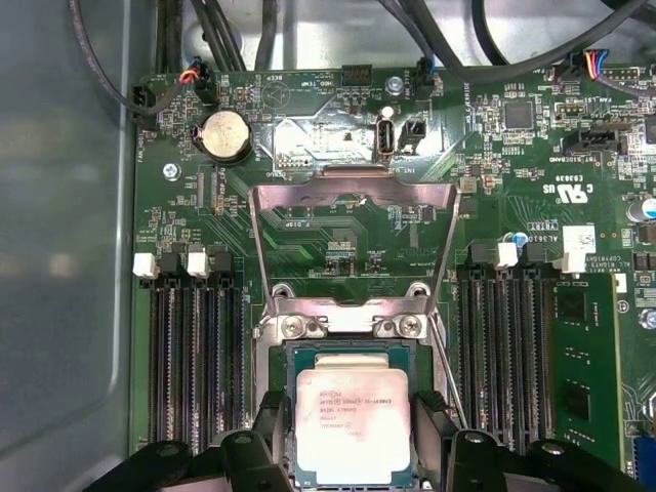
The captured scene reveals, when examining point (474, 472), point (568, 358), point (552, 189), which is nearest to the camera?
point (474, 472)

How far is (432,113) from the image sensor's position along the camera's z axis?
0.17 metres

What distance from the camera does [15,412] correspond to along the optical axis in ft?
0.36

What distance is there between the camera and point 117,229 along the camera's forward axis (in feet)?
0.54

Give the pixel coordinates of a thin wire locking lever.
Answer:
(444, 370)

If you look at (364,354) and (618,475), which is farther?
(364,354)

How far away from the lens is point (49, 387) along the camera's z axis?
0.12 meters

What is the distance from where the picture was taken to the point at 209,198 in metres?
0.17

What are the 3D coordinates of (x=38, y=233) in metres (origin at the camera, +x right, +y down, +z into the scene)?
(-0.085, -0.005, 0.120)

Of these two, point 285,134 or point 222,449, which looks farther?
point 285,134

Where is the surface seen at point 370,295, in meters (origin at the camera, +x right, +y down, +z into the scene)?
(0.018, 0.018, 0.166)

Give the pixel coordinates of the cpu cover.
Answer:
(354, 186)

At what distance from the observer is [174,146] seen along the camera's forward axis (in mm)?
173

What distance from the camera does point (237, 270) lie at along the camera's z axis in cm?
16.8

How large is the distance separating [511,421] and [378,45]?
0.17 metres

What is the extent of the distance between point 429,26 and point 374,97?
0.04 meters

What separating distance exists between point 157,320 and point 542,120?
18.0 centimetres

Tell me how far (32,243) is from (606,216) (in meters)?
0.21

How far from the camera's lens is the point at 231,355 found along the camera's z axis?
0.537ft
